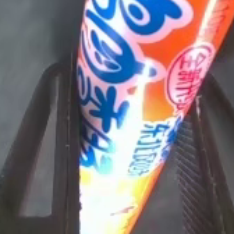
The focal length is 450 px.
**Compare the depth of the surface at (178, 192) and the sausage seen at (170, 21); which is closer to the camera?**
the sausage seen at (170, 21)

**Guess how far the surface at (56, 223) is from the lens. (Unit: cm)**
7.6 cm

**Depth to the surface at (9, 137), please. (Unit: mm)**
147 mm

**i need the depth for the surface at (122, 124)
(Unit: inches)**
3.8 in

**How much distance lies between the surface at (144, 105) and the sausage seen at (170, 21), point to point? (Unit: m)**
0.022 m

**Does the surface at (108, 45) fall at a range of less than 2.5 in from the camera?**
no

